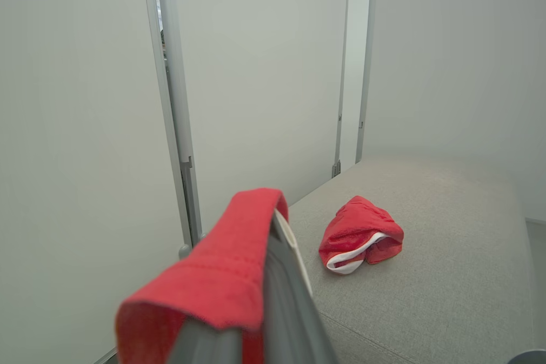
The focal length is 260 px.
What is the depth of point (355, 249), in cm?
44.3
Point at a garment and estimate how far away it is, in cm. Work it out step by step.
Location: (364, 235)
Opposite edges: (326, 268), (388, 214)
Size in pixels = √((388 - 326)² + (268 - 214)²) = 82 px
Actual size ≈ 15.4 cm
Distance = focal length · actual size / size in pixels = 260 · 15.4 / 82 = 48.8 cm
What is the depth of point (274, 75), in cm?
97.4
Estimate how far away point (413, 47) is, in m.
1.182
